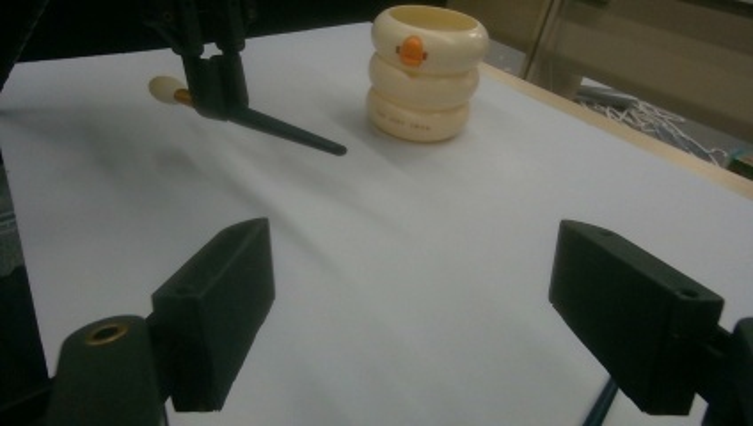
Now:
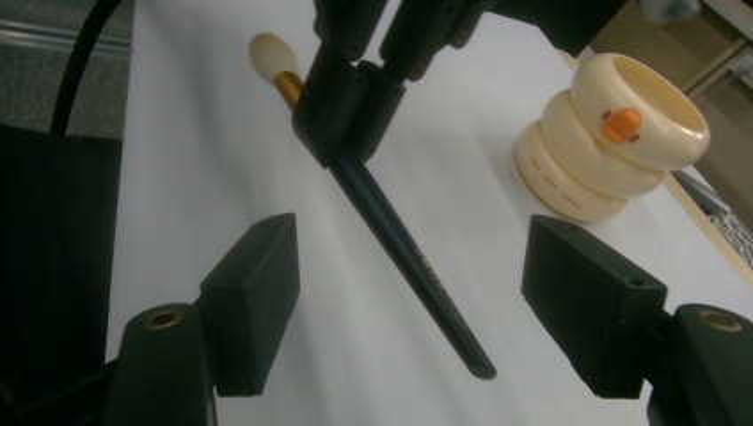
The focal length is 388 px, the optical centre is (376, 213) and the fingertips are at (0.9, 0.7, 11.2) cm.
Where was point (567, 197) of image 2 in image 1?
[415, 126]
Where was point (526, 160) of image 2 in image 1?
[375, 115]
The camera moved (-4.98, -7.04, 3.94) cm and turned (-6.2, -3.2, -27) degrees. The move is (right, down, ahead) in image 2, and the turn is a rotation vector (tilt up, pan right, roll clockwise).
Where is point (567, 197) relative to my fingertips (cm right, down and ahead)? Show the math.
In image 1: (415, 126)
Lens distortion: small
Without the rotation = (415, 126) rotated by (6.2, 3.2, 27) degrees = (484, 115)
Disparity in x = 484 - 567 = -83 px
Pixels from centre = 484 - 376 = 108 px
Depth = (focal length × move right - pixels from centre × move ahead) / disparity = (388 × (-4.98) - 108 × 3.94) / (-83) = (-1932.24 - 425.52) / (-83) = -2357.76 / (-83) = 28.4 cm
Right of the camera = (x - centre x) × depth / focal length = (567 - 376) × 28.4 / 388 = 14.0 cm
Down from the camera = (y - centre y) × depth / focal length = (197 - 213) × 28.4 / 388 = -1.2 cm
Offset = (right, down, depth) - fingertips = (14.0, -1.2, 28.4) - (0.9, 0.7, 11.2) = (13.1, -1.9, 17.2) cm
Between the fingers? no
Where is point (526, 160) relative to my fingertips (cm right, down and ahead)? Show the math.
In image 1: (375, 115)
Lens distortion: small
Without the rotation = (375, 115) rotated by (6.2, 3.2, 27) degrees = (453, 86)
Disparity in y = 86 - 160 = -74 px
Pixels from centre = 86 - 213 = -127 px
Depth = (focal length × move down - pixels from centre × move ahead) / disparity = (388 × (-7.04) - (-127) × 3.94) / (-74) = (-2731.52 - (-500.38)) / (-74) = -2231.14 / (-74) = 30.2 cm
Right of the camera = (x - centre x) × depth / focal length = (526 - 376) × 30.2 / 388 = 11.7 cm
Down from the camera = (y - centre y) × depth / focal length = (160 - 213) × 30.2 / 388 = -4.1 cm
Offset = (right, down, depth) - fingertips = (11.7, -4.1, 30.2) - (0.9, 0.7, 11.2) = (10.8, -4.8, 19.0) cm
Between the fingers? no
